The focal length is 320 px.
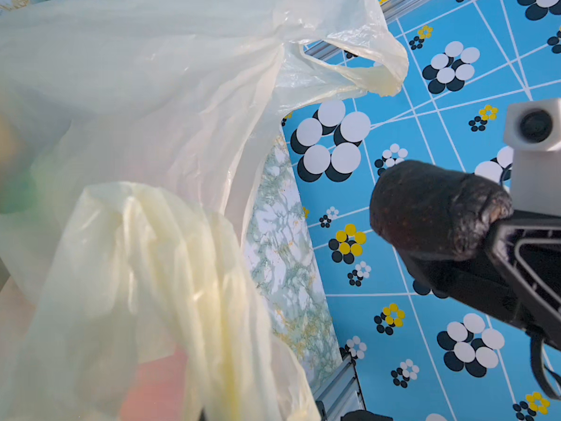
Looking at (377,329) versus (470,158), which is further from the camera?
(377,329)

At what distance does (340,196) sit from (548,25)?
0.528 metres

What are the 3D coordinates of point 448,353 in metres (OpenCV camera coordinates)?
(0.338, 0.270, 0.751)

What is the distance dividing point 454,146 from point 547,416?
48.7cm

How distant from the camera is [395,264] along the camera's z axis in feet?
2.614

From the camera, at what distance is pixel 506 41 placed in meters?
0.702

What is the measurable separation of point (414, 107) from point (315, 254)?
0.419 meters

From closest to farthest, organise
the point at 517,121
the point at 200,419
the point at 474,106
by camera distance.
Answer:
the point at 200,419 < the point at 517,121 < the point at 474,106

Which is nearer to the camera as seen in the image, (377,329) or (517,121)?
(517,121)

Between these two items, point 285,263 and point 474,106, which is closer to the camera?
point 285,263

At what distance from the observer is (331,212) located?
86.6 cm

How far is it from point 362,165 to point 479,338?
40.6 centimetres

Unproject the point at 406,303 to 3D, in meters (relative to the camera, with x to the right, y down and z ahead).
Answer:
(0.273, 0.187, 0.786)

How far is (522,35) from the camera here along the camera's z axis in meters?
0.691

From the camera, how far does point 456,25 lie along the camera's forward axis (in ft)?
2.439

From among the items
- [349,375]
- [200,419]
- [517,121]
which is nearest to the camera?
[200,419]

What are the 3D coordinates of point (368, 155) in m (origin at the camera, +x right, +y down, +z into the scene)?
(0.217, -0.135, 0.827)

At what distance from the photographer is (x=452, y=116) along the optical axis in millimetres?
748

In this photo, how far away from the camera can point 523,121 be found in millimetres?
237

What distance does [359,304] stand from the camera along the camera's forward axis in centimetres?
83.1

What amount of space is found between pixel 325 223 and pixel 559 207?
64.6cm

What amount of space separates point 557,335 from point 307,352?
517 mm

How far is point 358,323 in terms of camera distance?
830 millimetres
